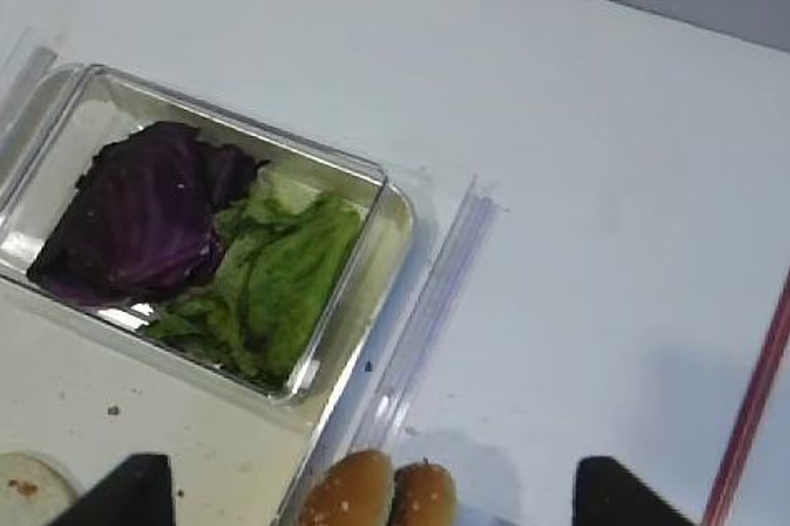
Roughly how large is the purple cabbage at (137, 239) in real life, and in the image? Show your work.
Actual size ~ 11.3 cm
Endpoints: (104, 306), (193, 128)
Size in pixels = sqrt((193 - 104)**2 + (306 - 128)**2) = 199 px
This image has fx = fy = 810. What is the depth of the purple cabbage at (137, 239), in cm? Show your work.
Depth = focal length * actual size / size in pixels = 810 * 11.3 / 199 = 46.0 cm
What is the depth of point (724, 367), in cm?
42.2
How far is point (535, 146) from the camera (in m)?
0.47
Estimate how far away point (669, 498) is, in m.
0.41
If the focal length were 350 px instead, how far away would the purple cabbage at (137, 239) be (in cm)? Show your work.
Depth = focal length * actual size / size in pixels = 350 * 11.3 / 199 = 19.9 cm
